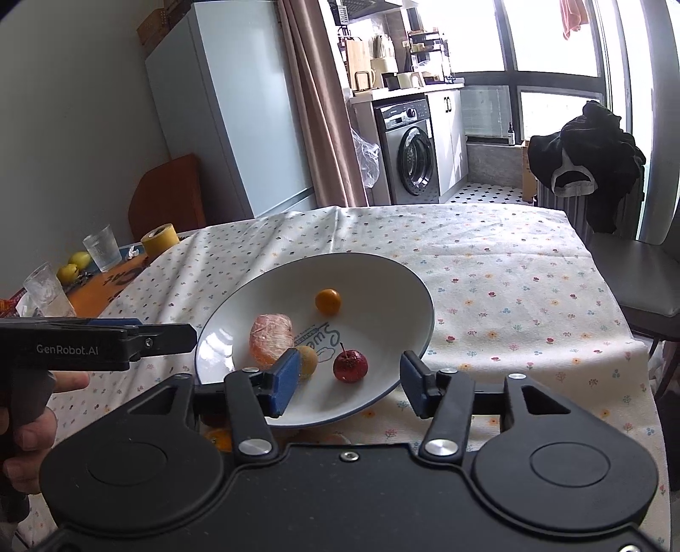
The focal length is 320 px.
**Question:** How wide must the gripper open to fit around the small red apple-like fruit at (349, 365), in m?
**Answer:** Somewhere near 0.026 m.

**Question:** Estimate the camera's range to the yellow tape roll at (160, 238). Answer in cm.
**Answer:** Roughly 55.8 cm from the viewpoint.

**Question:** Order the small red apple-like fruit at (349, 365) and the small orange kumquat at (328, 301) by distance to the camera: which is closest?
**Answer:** The small red apple-like fruit sits closer.

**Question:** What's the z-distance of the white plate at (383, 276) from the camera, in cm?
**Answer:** The depth is 30.0 cm.

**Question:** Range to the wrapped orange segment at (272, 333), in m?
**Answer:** I'd estimate 0.274 m.

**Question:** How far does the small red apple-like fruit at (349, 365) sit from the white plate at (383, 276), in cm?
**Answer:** They're about 10.3 cm apart.

